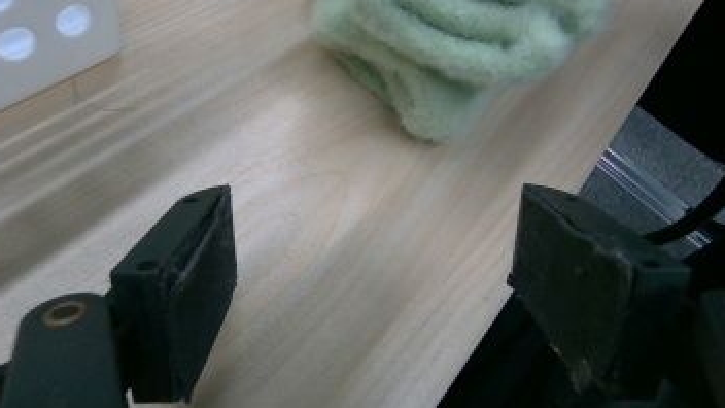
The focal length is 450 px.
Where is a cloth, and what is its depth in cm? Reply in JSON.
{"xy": [462, 27], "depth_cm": 12.0}
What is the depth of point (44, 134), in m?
0.120
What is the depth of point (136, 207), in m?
0.117
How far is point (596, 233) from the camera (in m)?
0.073
